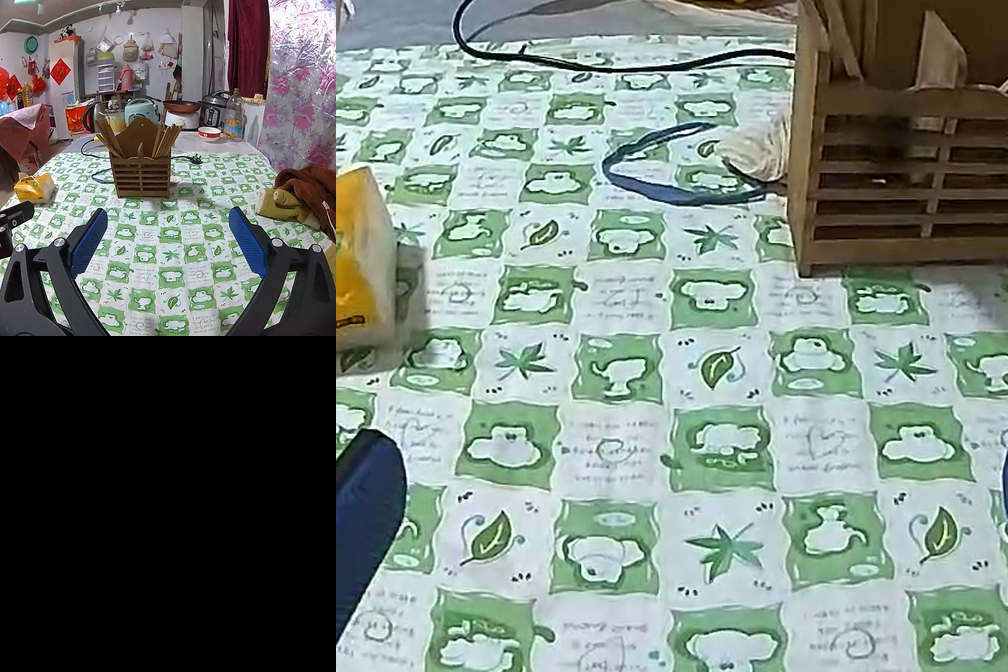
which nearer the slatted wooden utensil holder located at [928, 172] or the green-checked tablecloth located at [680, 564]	the green-checked tablecloth
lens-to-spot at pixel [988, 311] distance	38.1 cm
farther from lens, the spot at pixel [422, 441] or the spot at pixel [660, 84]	the spot at pixel [660, 84]
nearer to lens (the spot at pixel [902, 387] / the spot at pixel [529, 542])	the spot at pixel [529, 542]
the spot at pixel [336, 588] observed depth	9.1 cm
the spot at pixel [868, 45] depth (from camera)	31.3 cm
